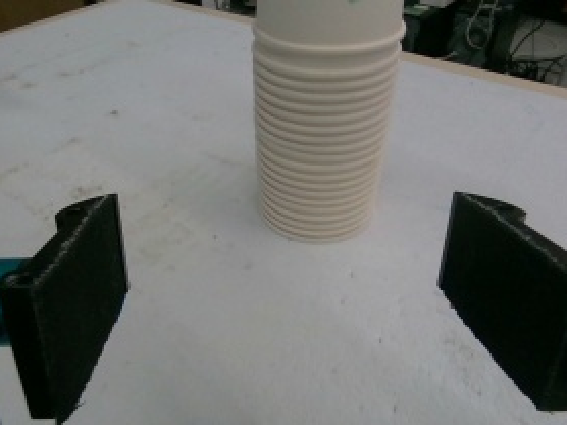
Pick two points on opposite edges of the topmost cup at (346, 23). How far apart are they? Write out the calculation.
Actual size ≈ 6.4 cm
Opposite edges: (255, 23), (400, 23)
Size in the image = 400 − 255 = 145 px
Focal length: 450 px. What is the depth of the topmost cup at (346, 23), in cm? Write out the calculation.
Depth = focal length × actual size / size in the image = 450 × 6.4 / 145 = 19.9 cm
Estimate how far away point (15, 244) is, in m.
0.27
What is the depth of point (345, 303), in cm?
22.5
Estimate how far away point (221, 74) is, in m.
0.44
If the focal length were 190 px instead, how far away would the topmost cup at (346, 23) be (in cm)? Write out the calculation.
Depth = focal length × actual size / size in the image = 190 × 6.4 / 145 = 8.4 cm
